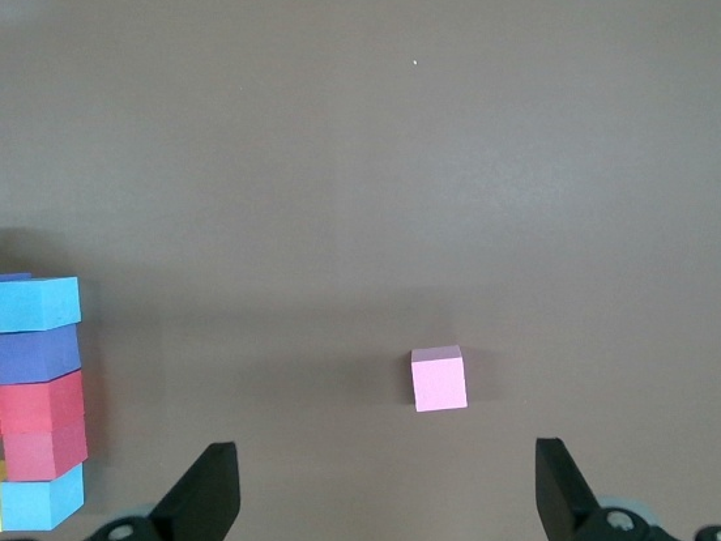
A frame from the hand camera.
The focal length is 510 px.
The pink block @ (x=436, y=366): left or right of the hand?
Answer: Right.
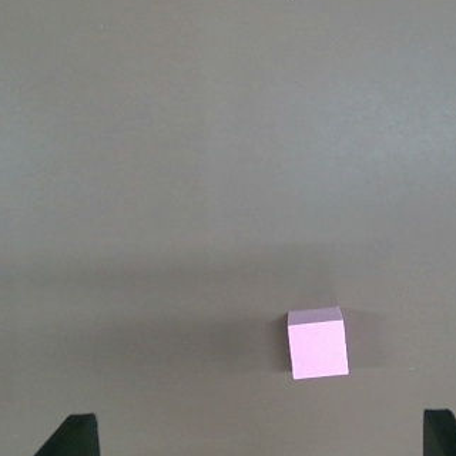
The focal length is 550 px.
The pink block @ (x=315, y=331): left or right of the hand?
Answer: Right.
